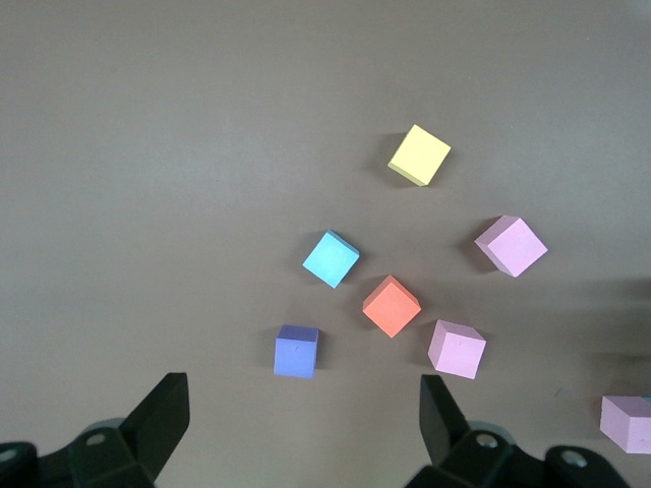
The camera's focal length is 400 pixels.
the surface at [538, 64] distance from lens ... 0.576 meters.
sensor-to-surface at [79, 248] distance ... 0.654 meters.
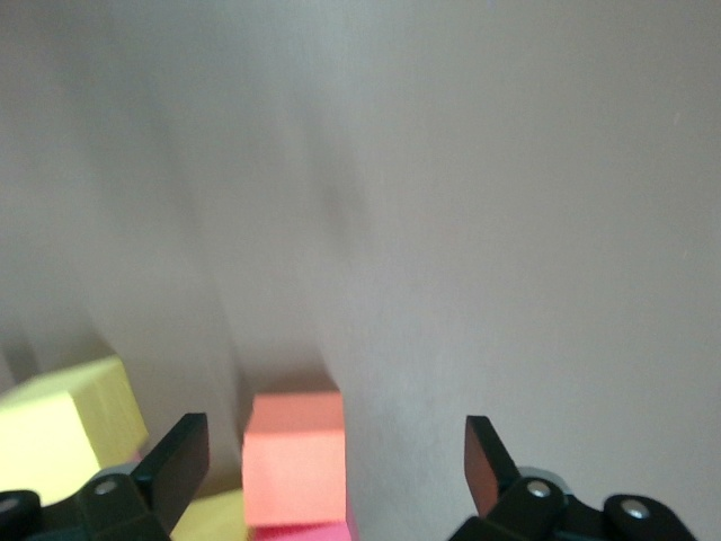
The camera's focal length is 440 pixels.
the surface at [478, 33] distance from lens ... 0.288 meters.
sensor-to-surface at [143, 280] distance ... 0.293 meters.
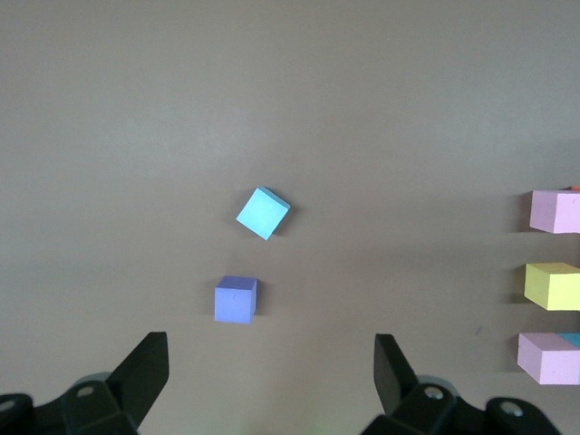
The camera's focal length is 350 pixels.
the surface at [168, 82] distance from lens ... 0.581 meters.
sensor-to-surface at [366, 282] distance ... 0.618 meters.
